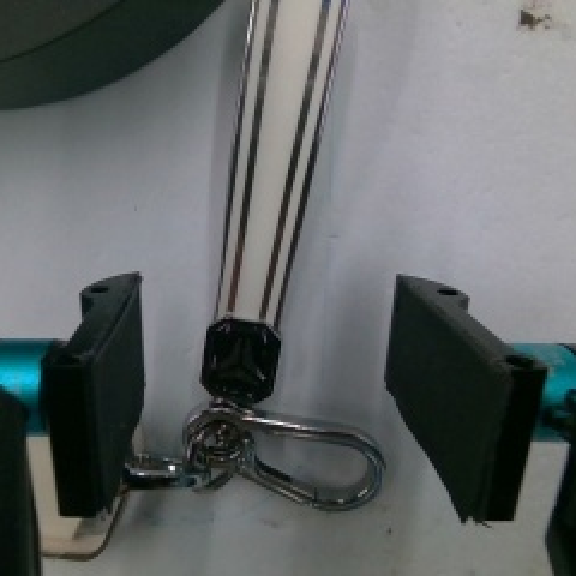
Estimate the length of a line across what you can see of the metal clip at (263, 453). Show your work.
Real span ≈ 4.5 cm
Endpoints: (185, 439), (382, 475)
Apparent span = √((382 - 185)² + (475 - 439)²) = 200 px
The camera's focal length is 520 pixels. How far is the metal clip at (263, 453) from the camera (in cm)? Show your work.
Depth = focal length · real span / apparent span = 520 · 4.5 / 200 = 11.7 cm
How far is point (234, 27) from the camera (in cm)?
11.3
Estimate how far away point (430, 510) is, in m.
0.12
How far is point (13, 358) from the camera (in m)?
0.08
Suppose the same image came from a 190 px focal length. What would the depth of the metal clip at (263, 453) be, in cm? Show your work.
Depth = focal length · real span / apparent span = 190 · 4.5 / 200 = 4.3 cm
